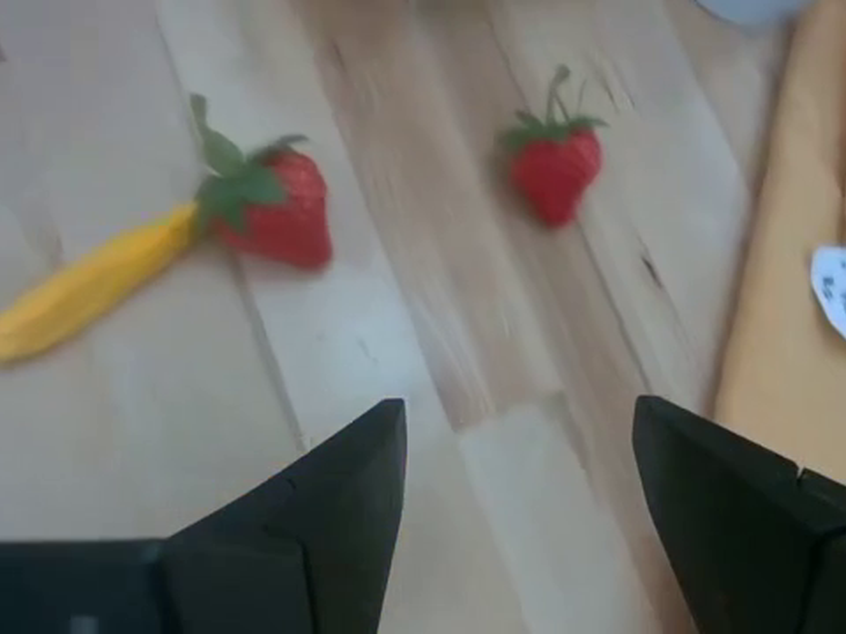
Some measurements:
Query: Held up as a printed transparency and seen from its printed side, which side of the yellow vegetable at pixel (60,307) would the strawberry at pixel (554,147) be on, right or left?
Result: Right.
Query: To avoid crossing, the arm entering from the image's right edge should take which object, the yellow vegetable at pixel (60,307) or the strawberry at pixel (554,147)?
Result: The strawberry.
